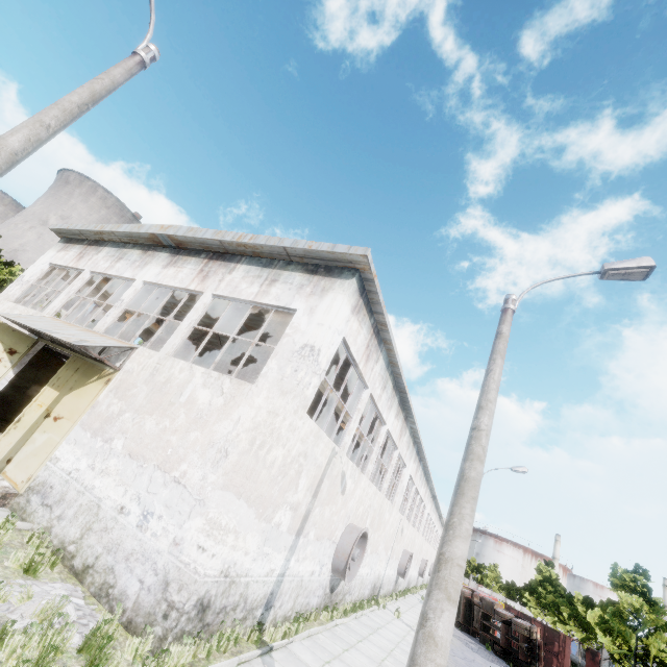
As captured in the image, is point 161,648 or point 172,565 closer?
point 161,648

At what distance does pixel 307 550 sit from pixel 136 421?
6834 mm

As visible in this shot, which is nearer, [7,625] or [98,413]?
[7,625]

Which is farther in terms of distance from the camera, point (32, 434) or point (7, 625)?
point (32, 434)

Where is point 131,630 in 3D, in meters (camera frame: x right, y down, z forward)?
(-3.92, 5.76, 6.48)

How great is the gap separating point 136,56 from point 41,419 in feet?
35.4

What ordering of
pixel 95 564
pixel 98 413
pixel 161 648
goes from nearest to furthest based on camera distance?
pixel 161 648, pixel 95 564, pixel 98 413

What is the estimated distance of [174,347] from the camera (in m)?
11.0

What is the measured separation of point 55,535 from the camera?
8.16 m

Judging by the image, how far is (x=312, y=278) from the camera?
35.2 feet

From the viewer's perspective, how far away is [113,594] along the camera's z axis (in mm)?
6961

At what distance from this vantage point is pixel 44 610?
556 centimetres

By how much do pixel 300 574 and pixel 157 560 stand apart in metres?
5.50

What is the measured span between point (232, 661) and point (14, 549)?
211 inches

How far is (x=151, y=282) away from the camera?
1356 cm

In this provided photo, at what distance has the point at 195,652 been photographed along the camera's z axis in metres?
6.68

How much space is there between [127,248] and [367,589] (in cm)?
2244

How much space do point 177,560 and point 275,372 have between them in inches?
179

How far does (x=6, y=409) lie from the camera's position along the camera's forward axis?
1795cm

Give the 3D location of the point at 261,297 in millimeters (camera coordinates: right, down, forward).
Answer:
(-2374, -1178, 10930)

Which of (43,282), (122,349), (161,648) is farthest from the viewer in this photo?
(43,282)

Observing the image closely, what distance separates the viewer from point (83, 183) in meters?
78.6

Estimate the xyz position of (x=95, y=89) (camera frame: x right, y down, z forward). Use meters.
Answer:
(-3.83, -3.93, 5.36)
